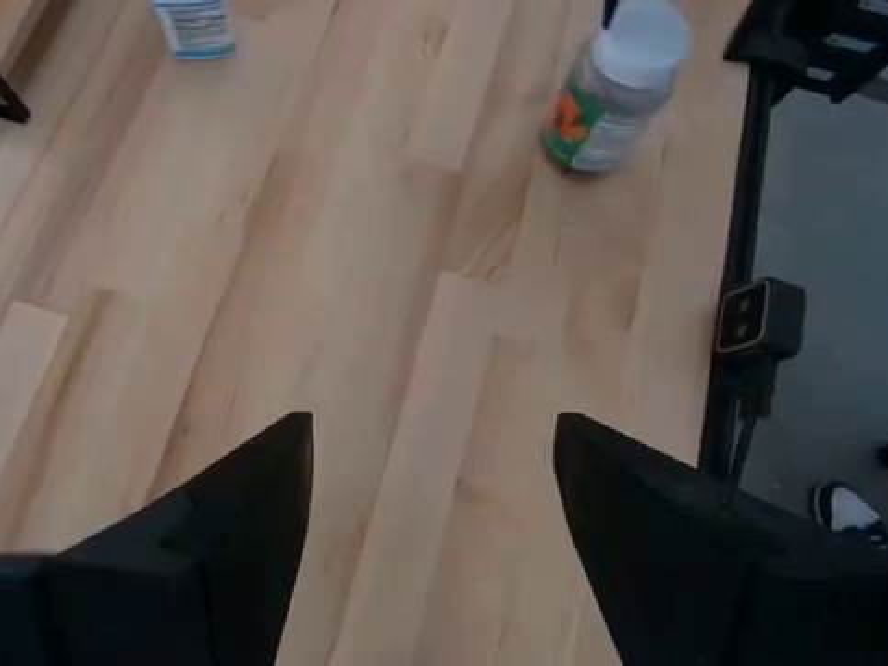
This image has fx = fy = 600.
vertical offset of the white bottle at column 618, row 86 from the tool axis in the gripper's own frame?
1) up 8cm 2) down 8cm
1
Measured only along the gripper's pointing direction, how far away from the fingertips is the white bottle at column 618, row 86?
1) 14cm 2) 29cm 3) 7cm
2
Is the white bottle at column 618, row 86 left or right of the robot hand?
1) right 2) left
1
